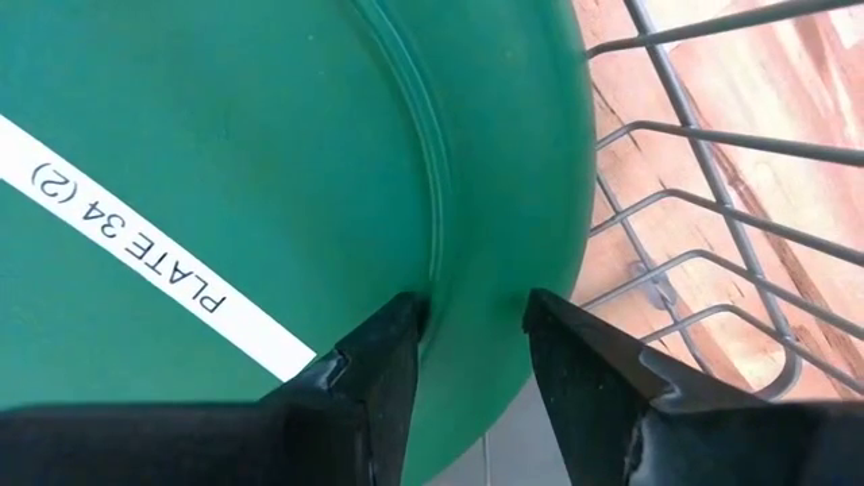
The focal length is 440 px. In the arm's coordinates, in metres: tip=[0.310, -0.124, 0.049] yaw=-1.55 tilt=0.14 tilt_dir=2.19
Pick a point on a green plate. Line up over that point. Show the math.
Green plate: at (343, 141)
Spot straight below the gripper: (473, 294)
Gap right in the image ≈ -0.034 m
Gap up in the image ≈ 0.039 m
Image right, in the arm's axes = (cos(yaw), sin(yaw)) = (cos(-1.55), sin(-1.55)) = (0.021, -1.000)
Image up, in the arm's axes = (-sin(yaw), cos(yaw)) = (1.000, 0.021)
Move = gap right × image right + gap up × image up = -0.034 × (0.021, -1.000) + 0.039 × (1.000, 0.021) = (0.038, 0.035) m
Goal = tip + move = (0.310, -0.124) + (0.038, 0.035) = (0.348, -0.089) m
Distance to move = √(0.038² + 0.035²) = 0.052 m
Lined up to begin with (within 0.02 m)? 0.052 ≥ 0.02, so no
